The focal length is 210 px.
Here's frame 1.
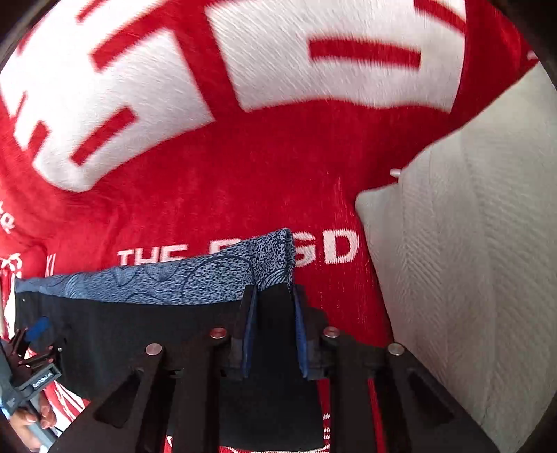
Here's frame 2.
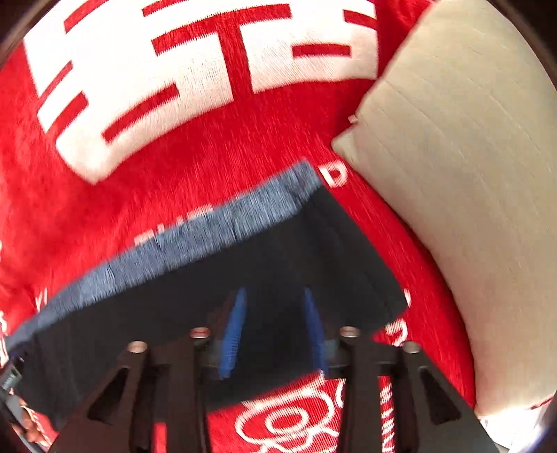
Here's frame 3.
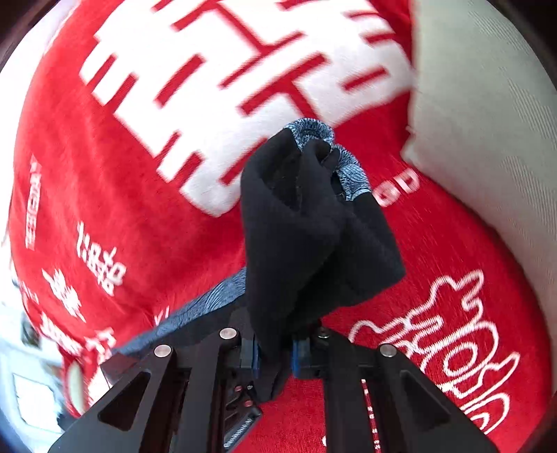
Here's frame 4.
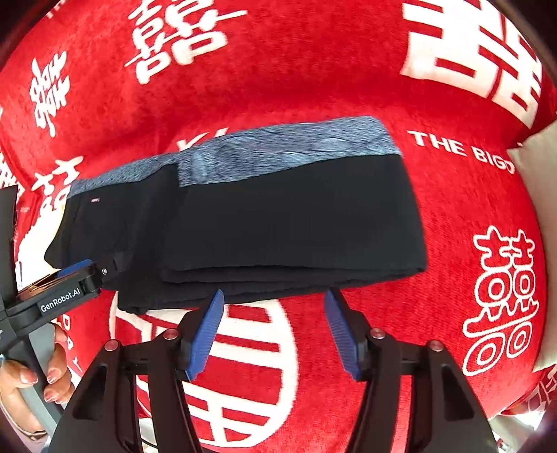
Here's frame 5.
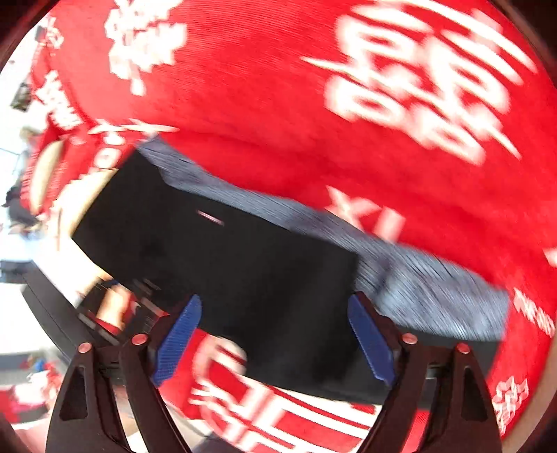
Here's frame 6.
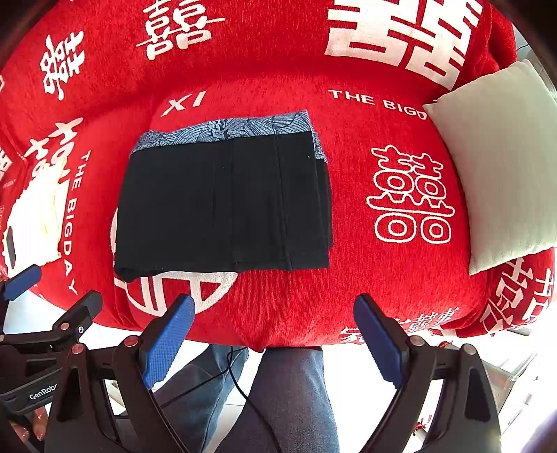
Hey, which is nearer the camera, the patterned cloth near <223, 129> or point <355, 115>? The patterned cloth near <223, 129>.
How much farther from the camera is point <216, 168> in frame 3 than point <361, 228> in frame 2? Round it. 2 inches.
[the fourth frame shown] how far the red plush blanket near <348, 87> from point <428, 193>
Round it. 7 inches.
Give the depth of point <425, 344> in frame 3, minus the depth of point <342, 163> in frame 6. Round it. -7 inches.
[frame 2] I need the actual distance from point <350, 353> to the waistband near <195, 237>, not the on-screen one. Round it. 6 inches.
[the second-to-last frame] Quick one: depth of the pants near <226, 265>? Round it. 11 inches.
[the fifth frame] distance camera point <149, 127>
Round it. 14 inches.
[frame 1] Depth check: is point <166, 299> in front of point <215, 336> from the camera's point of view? No.
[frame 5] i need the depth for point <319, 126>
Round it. 8 inches.
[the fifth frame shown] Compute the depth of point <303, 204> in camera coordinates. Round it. 12 inches.
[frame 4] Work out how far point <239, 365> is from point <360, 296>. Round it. 5 inches.
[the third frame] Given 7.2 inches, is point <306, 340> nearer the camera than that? Yes.
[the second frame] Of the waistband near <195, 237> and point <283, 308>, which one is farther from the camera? The waistband near <195, 237>.
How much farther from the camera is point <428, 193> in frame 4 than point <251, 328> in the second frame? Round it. 1 inch.
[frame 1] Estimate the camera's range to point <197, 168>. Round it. 6 inches.
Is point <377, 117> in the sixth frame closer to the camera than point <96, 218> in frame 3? No.
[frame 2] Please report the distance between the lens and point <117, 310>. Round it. 7 inches.
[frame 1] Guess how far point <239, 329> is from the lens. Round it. 3 inches.
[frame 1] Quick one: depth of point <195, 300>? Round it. 5 inches.
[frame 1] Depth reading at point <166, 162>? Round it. 6 inches.
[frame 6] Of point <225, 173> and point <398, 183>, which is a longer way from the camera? Point <398, 183>.
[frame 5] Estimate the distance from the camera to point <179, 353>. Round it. 3 inches.
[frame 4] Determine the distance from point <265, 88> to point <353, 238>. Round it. 9 inches.
